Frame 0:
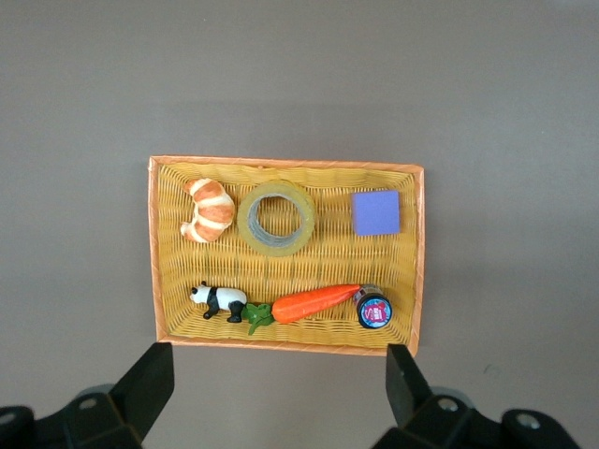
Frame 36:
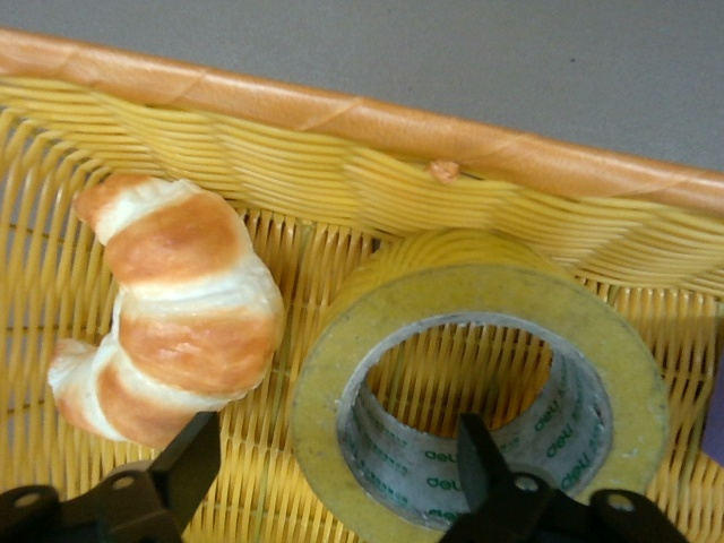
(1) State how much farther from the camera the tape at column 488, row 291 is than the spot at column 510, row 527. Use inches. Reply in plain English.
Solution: Around 1.4in, I think.
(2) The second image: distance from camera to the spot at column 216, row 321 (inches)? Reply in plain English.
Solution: It's about 5.4in away.
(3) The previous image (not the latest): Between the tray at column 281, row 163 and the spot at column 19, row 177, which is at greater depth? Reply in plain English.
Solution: The spot at column 19, row 177, by depth.
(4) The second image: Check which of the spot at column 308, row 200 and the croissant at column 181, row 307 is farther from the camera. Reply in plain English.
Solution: It's the spot at column 308, row 200.
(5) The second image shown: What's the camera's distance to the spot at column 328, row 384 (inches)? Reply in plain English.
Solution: Approximately 5.0in.
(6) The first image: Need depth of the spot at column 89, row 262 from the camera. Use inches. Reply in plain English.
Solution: Maybe 23.9in.
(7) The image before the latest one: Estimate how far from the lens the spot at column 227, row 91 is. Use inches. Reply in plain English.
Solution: The spot at column 227, row 91 sits about 22.4in away.
